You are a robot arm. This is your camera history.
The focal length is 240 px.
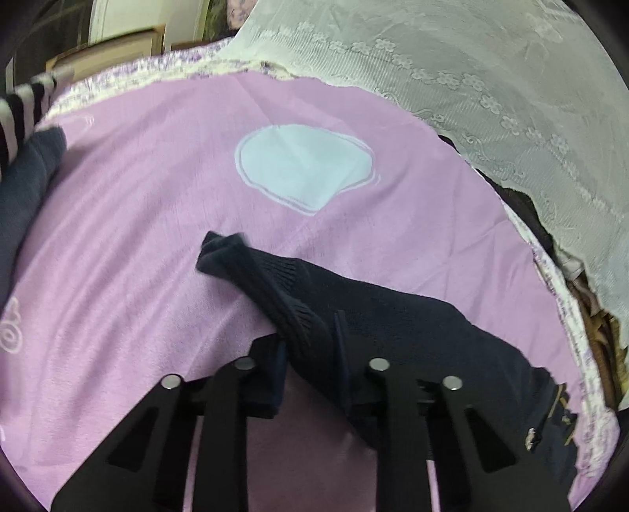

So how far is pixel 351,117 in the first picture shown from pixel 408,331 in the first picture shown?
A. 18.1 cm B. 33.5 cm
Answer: B.
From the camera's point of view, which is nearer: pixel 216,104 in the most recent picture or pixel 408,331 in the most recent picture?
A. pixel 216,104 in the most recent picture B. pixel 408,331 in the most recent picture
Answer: B.
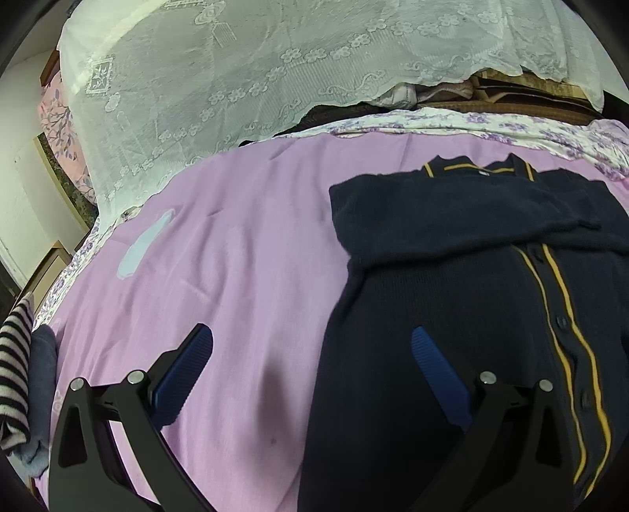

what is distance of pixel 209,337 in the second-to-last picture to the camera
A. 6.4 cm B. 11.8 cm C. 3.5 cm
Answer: B.
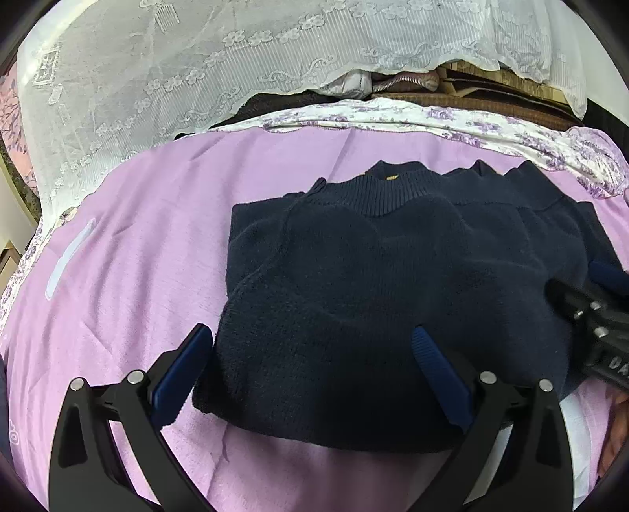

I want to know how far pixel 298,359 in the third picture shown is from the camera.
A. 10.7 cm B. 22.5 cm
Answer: A.
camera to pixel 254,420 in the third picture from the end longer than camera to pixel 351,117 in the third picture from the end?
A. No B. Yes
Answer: A.
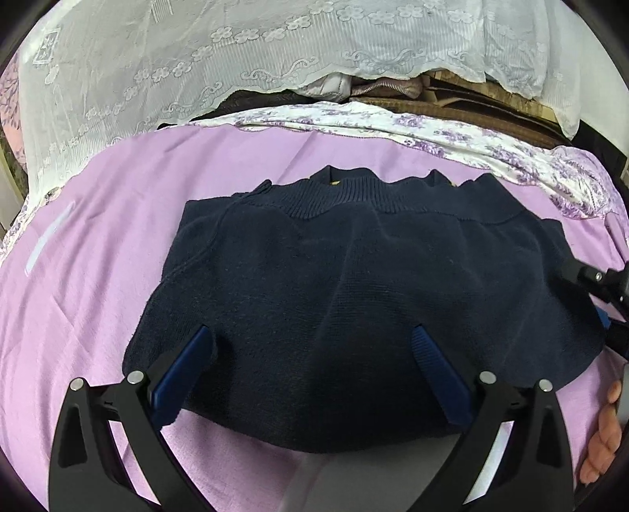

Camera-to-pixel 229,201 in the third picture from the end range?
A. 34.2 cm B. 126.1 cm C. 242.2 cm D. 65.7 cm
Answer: A.
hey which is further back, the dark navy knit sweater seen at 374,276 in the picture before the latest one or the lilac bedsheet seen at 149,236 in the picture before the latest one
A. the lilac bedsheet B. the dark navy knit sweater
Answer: A.
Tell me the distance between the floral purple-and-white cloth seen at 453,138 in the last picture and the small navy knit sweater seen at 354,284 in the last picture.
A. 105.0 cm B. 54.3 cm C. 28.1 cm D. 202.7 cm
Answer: C.
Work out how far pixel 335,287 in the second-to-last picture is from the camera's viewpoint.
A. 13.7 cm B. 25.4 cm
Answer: A.
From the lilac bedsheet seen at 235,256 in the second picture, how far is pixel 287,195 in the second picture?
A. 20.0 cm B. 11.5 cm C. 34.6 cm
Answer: B.
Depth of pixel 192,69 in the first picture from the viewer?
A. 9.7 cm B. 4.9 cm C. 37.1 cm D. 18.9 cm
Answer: C.
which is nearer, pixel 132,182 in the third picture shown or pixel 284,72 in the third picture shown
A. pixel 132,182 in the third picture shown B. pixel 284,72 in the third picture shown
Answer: A.
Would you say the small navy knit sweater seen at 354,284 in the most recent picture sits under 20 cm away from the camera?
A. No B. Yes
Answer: B.
